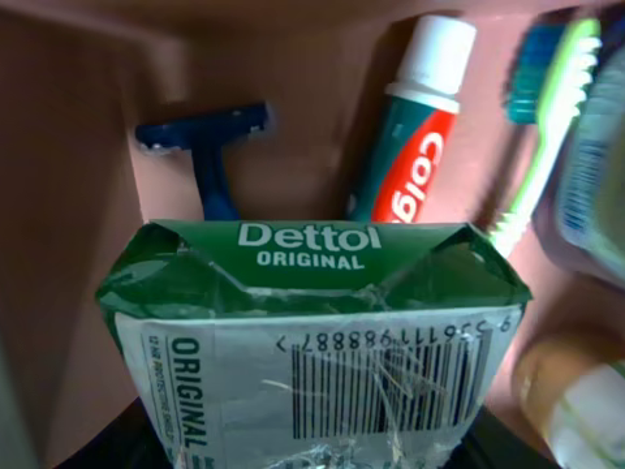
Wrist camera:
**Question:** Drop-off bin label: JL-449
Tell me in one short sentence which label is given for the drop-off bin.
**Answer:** The drop-off bin label is JL-449.

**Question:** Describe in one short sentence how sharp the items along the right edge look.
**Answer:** The items along the right edge look blurry.

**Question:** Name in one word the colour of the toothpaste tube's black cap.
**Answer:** White

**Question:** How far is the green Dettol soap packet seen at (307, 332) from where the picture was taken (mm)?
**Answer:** 53

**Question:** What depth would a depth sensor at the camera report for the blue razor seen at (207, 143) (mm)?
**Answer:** 130

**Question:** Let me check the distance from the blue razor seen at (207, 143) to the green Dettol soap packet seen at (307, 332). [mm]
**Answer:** 92

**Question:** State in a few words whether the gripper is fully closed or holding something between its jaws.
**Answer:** Open around a soap packet

